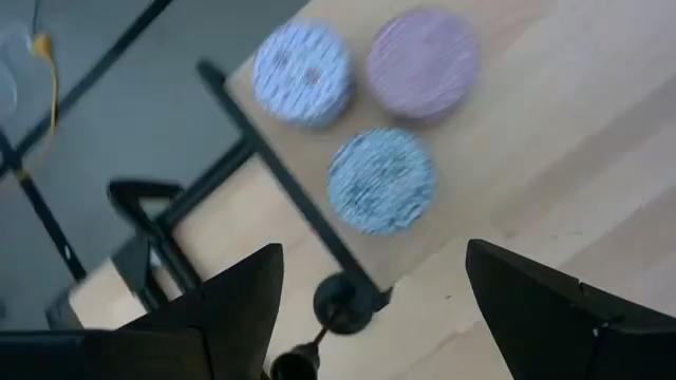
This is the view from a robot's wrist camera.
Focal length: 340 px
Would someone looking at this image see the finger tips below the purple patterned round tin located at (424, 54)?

yes

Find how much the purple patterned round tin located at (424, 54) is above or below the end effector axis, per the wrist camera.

up by 2.5 inches

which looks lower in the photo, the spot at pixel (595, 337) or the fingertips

the spot at pixel (595, 337)

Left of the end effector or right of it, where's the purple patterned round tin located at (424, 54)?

right

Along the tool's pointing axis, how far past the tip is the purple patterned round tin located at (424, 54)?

4.4 inches

